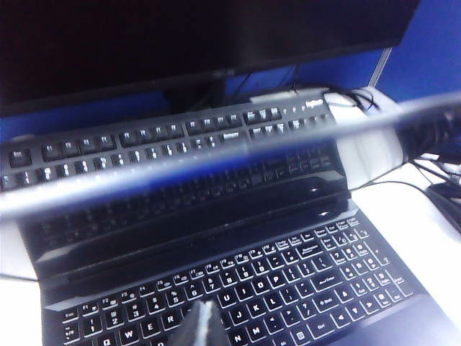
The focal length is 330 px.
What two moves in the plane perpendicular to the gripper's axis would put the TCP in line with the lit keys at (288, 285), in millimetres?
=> right 61 / down 183
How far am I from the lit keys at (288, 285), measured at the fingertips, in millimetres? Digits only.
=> 261
